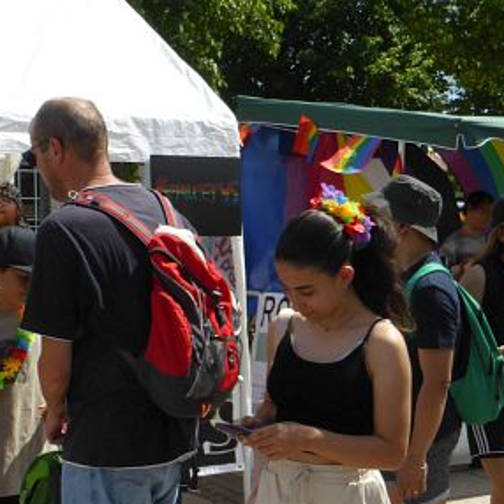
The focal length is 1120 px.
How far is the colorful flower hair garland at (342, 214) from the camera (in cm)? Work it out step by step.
Endpoints: (318, 194), (371, 237)
Physical size: about 16.6 cm
Apparent size = sqrt((371 - 318)^2 + (237 - 194)^2) = 68 px
Depth = focal length * physical size / apparent size = 1120 * 16.6 / 68 = 273.4 cm
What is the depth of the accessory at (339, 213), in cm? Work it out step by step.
Endpoints: (317, 195), (371, 238)
Physical size: about 16.6 cm
Apparent size = sqrt((371 - 317)^2 + (238 - 195)^2) = 69 px
Depth = focal length * physical size / apparent size = 1120 * 16.6 / 69 = 269.4 cm
